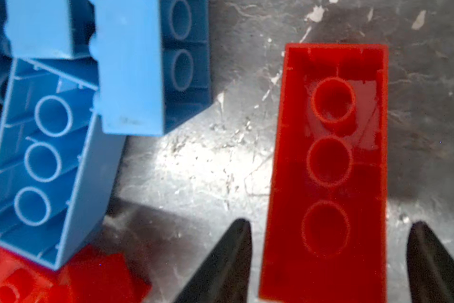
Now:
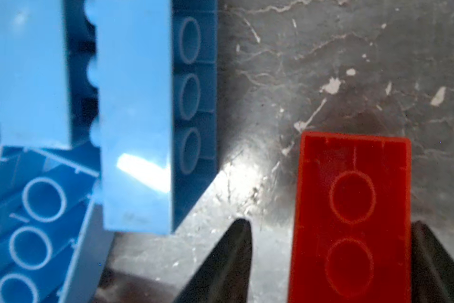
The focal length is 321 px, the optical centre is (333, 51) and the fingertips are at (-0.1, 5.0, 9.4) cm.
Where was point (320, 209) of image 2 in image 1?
[302, 115]
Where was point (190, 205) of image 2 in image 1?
[182, 119]
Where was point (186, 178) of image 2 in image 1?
[179, 93]
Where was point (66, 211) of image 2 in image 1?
[73, 128]
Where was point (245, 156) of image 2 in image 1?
[237, 86]
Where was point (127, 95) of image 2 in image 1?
[119, 5]
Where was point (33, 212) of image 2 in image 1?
[44, 128]
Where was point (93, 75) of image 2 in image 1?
out of view
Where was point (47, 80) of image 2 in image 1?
out of view
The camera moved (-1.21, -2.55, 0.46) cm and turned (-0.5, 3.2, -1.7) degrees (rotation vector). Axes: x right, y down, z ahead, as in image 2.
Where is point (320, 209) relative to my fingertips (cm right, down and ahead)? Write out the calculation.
Match in image 1: (302, 115)
Lens distortion: small
Without the rotation = (302, 115) rotated by (0.5, -3.2, 1.7) degrees = (282, 111)
Disparity in y = 111 - 209 = -98 px
Pixels from centre = 111 - 51 = 60 px
Depth = (focal length × move down - pixels from centre × move ahead) / disparity = (321 × (-2.55) - 60 × 0.46) / (-98) = (-818.55 - 27.6) / (-98) = -846.15 / (-98) = 8.6 cm
Right of the camera ≈ -0.4 cm
Down from the camera ≈ 4.0 cm
From the fingertips = (right, down, depth) - fingertips = (-0.4, 4.0, 8.6) - (-0.1, 5.0, 9.4) = (-0.3, -1.0, -0.8) cm
Would the fingertips close on that exact spot? maybe
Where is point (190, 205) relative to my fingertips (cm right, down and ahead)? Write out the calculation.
Match in image 1: (182, 119)
Lens distortion: small
Without the rotation = (182, 119) rotated by (0.5, -3.2, 1.7) degrees = (158, 113)
Disparity in y = 113 - 205 = -92 px
Pixels from centre = 113 - 51 = 62 px
Depth = (focal length × move down - pixels from centre × move ahead) / disparity = (321 × (-2.55) - 62 × 0.46) / (-92) = (-818.55 - 28.52) / (-92) = -847.07 / (-92) = 9.2 cm
Right of the camera ≈ -4.1 cm
Down from the camera ≈ 4.1 cm
From the fingertips = (right, down, depth) - fingertips = (-4.1, 4.1, 9.2) - (-0.1, 5.0, 9.4) = (-4.0, -0.9, -0.2) cm
Would the fingertips close on that exact spot? maybe
